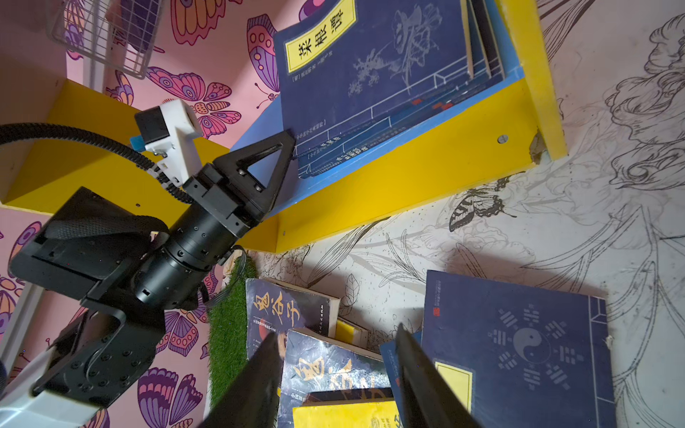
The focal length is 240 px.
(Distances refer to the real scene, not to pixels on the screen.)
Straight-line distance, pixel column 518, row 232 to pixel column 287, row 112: 267 millimetres.
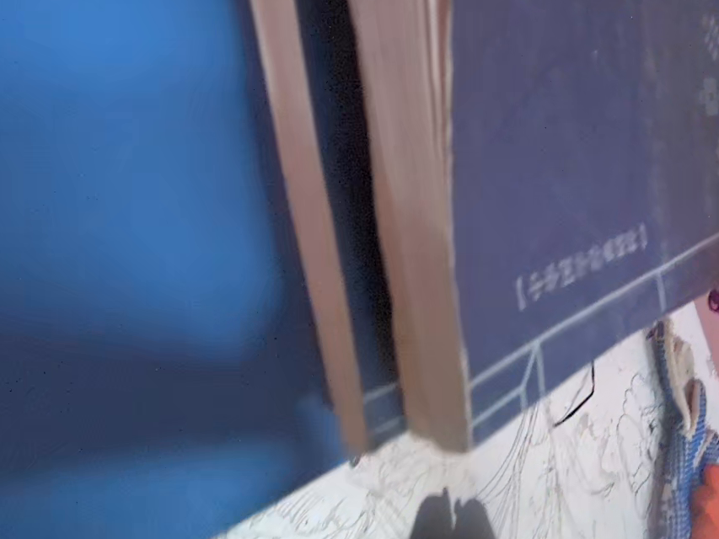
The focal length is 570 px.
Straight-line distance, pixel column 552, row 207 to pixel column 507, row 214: 13 millimetres.
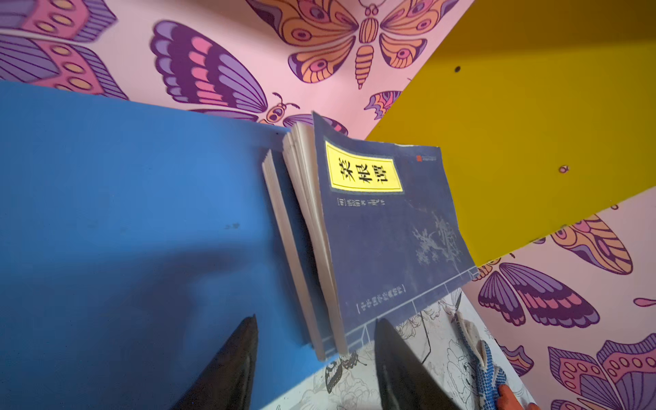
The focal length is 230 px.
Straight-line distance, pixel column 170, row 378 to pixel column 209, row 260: 53 millimetres.
